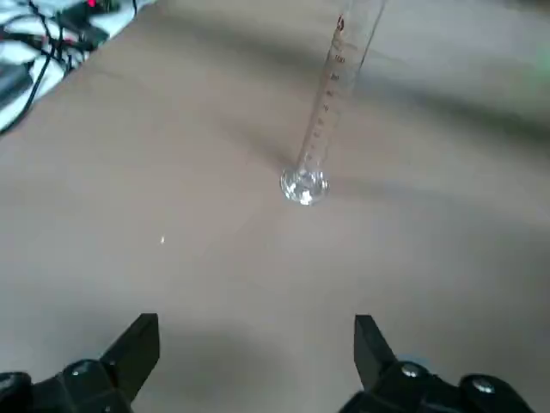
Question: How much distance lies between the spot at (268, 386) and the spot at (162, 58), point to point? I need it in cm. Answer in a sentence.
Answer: It's about 50.7 centimetres.

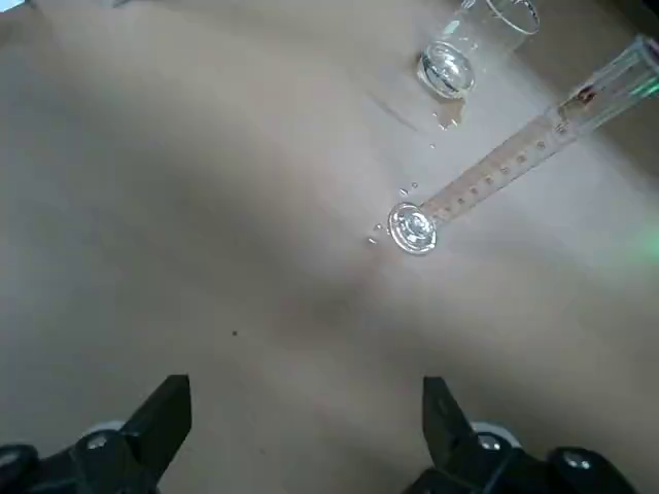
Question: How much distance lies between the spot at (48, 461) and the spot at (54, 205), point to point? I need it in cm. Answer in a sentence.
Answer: It's about 24.1 centimetres.

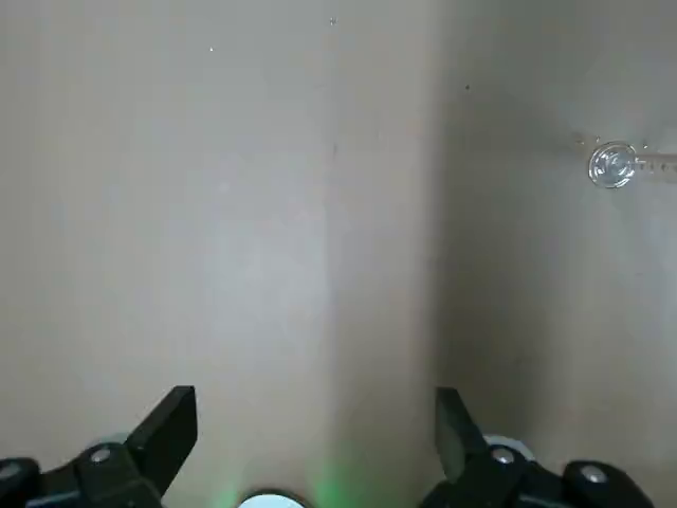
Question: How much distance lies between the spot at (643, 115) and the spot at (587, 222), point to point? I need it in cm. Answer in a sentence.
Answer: It's about 14.7 centimetres.

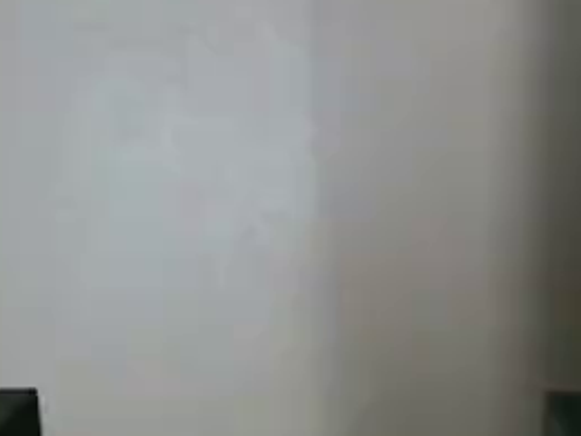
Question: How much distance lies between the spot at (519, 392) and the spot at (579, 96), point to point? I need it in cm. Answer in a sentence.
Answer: It's about 22.5 centimetres.

